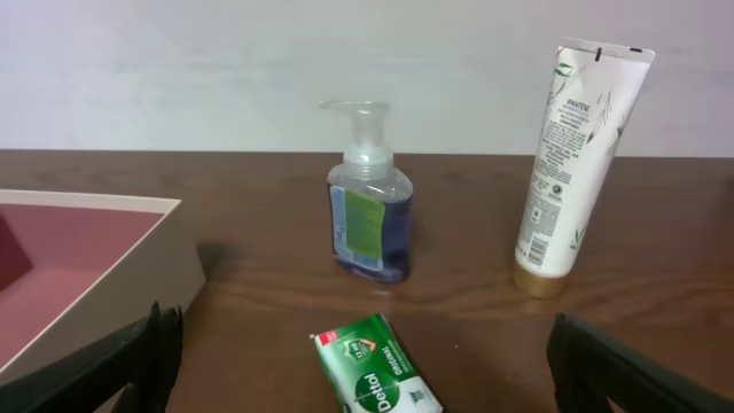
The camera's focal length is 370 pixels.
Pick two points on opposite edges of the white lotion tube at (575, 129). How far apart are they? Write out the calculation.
Actual span ≈ 20.6 cm
Edges: (516, 283), (609, 44)
Span in the image = √((609 − 516)² + (283 − 44)²) = 256 px
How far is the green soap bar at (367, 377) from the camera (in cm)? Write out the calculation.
Actual span ≈ 5.1 cm
Edges: (336, 391), (409, 359)
Span in the image = √((409 − 336)² + (391 − 359)²) = 80 px
Depth = focal length × actual span ÷ span in the image = 370 × 5.1 ÷ 80 = 23.6 cm
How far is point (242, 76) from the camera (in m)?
0.566
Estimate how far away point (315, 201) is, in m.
0.484
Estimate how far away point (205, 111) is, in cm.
60.0
